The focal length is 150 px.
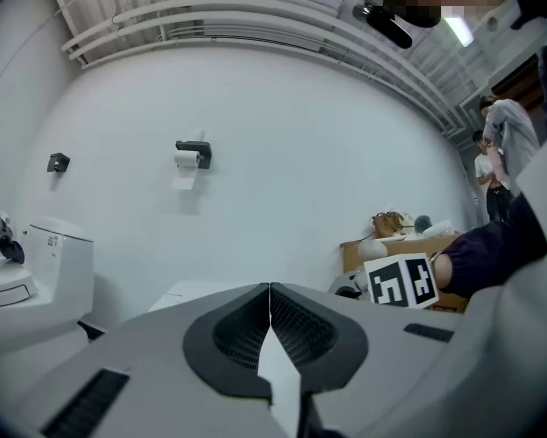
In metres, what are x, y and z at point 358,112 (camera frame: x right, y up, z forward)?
(0.750, 0.921, 1.039)

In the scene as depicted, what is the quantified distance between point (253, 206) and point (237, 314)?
0.657 meters

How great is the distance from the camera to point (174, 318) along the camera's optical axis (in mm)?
58

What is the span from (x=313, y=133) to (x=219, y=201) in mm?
724

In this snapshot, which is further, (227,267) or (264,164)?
(264,164)

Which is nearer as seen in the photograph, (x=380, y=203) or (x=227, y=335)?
(x=227, y=335)

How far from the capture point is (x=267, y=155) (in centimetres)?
77.8

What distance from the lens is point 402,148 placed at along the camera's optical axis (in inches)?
43.38

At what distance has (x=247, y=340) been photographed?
0.079 meters

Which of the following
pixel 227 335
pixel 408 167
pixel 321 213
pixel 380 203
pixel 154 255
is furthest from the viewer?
pixel 408 167

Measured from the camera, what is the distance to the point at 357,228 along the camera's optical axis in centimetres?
82.0

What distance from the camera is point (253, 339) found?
86 millimetres

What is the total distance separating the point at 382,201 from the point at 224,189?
1010mm

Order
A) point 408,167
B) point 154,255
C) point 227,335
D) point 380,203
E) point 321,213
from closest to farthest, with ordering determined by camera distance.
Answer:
point 227,335 → point 154,255 → point 321,213 → point 380,203 → point 408,167

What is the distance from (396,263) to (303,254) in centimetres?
60.0

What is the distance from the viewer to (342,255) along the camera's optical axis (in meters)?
0.759

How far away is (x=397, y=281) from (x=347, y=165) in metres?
0.925

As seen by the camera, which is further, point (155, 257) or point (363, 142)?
point (363, 142)

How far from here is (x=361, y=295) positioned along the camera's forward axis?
0.209 metres

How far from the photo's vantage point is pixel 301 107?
901mm

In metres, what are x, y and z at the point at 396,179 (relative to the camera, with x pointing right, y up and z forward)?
(0.983, 0.304, 0.987)

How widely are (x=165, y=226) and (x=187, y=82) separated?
1.049 m

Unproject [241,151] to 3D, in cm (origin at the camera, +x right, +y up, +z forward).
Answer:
(-17.2, 36.3, 75.2)
